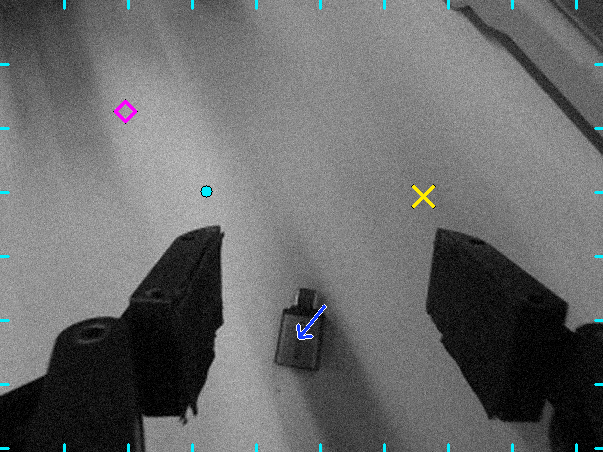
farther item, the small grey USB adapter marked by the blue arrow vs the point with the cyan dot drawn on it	The point with the cyan dot drawn on it.
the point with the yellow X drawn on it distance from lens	16.2 cm.
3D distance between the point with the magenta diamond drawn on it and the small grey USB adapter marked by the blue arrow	13.2 cm.
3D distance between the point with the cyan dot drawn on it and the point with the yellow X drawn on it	8.7 cm.
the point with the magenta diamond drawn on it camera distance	18.6 cm.
